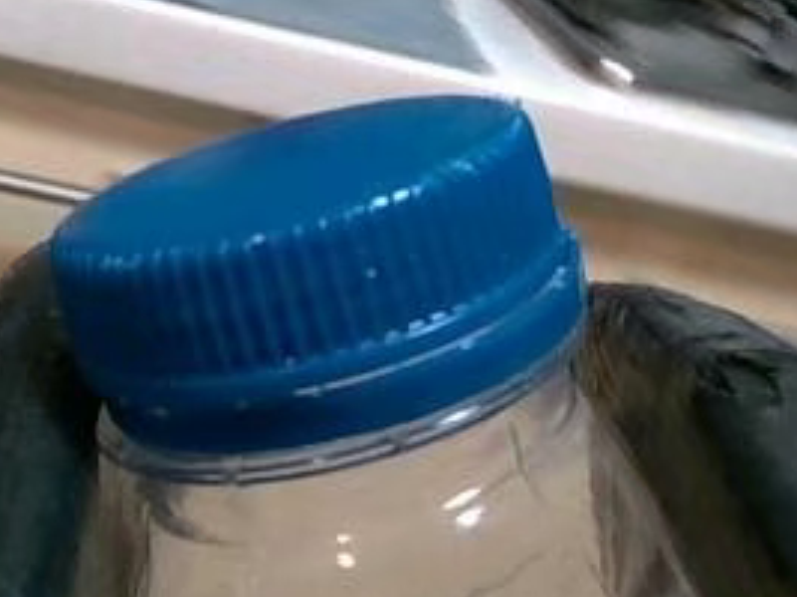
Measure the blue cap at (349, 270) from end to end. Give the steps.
Real size ≈ 3.0 cm
Endpoints: (77, 351), (552, 211)
Size in pixels = √((552 − 77)² + (351 − 211)²) = 495 px
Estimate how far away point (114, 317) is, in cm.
6.8
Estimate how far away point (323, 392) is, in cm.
6.5
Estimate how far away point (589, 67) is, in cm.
57.2
